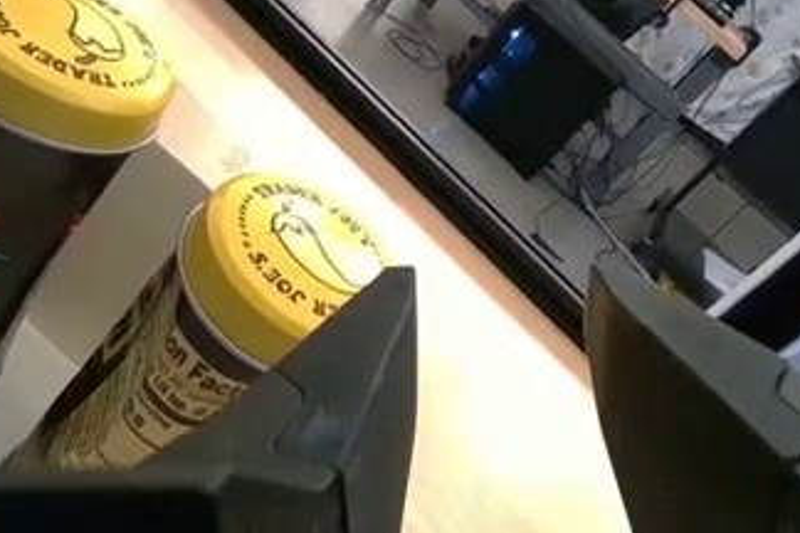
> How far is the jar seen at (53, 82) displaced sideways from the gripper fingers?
left by 8.6 centimetres
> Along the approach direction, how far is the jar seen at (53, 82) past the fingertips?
5.7 centimetres
